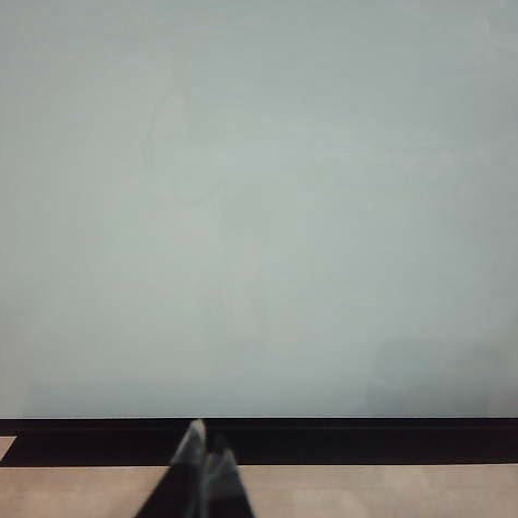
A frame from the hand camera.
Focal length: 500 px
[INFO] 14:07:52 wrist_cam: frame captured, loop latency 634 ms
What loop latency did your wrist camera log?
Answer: 634 ms
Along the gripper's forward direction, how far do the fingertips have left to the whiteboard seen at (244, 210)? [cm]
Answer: 31.0
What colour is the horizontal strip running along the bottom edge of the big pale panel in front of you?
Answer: Black
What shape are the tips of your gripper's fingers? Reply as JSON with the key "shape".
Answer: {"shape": "pointed"}
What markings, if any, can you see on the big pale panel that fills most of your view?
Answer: It has faint smudges and a faint curved line on an otherwise plain surface.
